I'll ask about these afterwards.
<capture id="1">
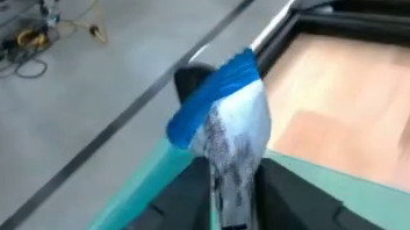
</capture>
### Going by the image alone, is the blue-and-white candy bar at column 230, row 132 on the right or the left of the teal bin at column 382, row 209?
left

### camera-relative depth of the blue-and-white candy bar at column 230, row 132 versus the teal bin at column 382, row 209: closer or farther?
closer

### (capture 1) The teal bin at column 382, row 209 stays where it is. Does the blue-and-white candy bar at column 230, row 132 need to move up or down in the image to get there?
down

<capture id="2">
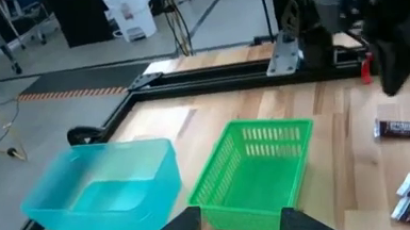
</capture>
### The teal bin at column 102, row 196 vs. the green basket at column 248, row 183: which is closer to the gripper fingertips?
green basket

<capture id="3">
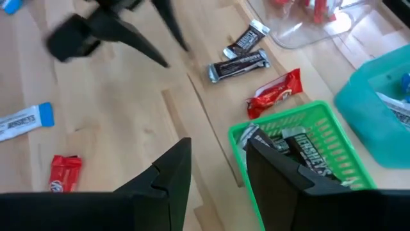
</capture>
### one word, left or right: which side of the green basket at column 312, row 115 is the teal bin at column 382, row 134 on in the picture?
right

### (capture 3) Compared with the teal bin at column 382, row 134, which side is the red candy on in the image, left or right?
left

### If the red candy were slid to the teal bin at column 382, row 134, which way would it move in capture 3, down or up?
down

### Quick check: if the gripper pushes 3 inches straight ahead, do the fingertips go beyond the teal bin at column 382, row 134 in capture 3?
No.

